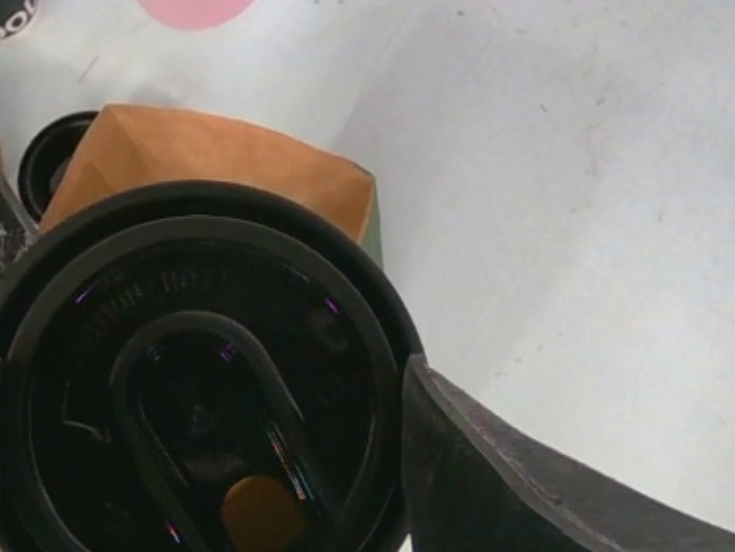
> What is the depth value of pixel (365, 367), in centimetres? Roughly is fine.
15cm.
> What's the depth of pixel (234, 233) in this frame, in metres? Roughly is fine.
0.15m from the camera.
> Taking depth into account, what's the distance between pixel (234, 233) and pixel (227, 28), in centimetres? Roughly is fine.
It's about 53cm.
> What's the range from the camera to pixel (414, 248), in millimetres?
Approximately 586mm.
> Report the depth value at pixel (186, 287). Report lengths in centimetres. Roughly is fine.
Somewhere near 15cm.
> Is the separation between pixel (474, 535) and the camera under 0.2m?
Yes.
